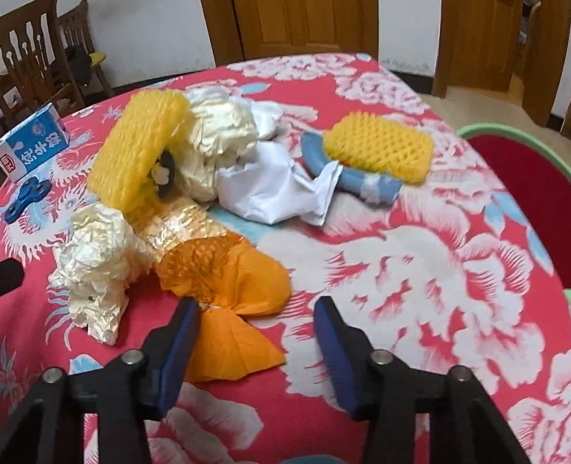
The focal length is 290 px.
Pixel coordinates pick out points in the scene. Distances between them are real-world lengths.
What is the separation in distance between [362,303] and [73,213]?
0.773ft

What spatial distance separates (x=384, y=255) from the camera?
0.15m

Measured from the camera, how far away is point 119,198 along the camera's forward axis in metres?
0.13

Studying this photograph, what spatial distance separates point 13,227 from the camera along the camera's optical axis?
19.7 cm

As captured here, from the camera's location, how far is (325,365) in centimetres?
11.7

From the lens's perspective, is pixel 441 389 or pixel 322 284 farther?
pixel 322 284

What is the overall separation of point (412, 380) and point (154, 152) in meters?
0.15

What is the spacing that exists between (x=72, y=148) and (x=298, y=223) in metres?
0.32

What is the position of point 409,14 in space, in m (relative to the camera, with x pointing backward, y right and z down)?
(-1.076, 0.698, -1.141)

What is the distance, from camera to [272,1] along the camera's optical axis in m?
1.35

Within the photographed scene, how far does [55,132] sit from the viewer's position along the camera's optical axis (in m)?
0.26

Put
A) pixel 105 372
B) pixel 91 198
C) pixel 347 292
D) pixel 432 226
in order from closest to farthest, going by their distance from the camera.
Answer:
1. pixel 105 372
2. pixel 347 292
3. pixel 432 226
4. pixel 91 198

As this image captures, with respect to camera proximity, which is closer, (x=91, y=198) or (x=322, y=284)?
(x=322, y=284)

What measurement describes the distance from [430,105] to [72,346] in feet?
5.71

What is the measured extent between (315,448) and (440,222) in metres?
0.14

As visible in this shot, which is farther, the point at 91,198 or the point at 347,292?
the point at 91,198

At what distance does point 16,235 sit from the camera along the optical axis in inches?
7.45

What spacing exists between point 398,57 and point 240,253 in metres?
1.69

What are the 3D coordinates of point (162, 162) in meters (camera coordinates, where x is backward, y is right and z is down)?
(-0.149, -0.070, -0.040)

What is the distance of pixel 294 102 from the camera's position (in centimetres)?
26.9

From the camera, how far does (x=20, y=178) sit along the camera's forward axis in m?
0.26

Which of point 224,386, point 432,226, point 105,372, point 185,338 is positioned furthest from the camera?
point 432,226

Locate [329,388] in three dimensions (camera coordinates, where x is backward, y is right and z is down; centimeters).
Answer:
(-11.1, 2.1, 6.8)
